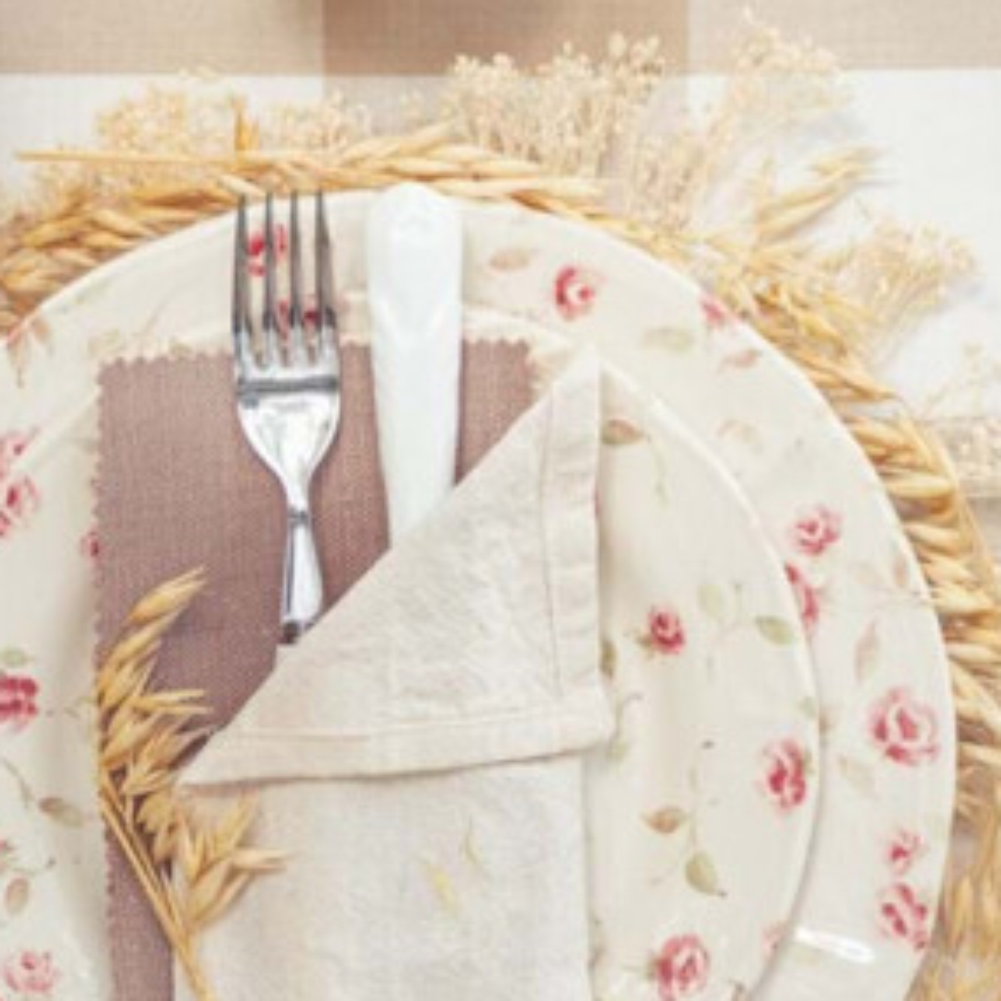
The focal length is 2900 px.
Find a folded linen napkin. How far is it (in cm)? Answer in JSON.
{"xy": [418, 859], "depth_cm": 67.5}
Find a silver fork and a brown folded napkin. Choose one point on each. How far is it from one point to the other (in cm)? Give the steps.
Silver fork: at (288, 383), depth ≈ 67.9 cm
Brown folded napkin: at (236, 554), depth ≈ 68.3 cm
Difference in the image plane ≈ 4.2 cm
Depth difference = 68.3 - 67.9 = 0.4 cm
Straight-line distance = sqrt(difference in the image plane^2 + depth difference^2) = sqrt(4.2^2 + 0.4^2) = 4.2 cm
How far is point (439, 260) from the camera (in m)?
0.679
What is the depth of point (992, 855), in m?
0.704
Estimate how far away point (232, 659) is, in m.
0.686
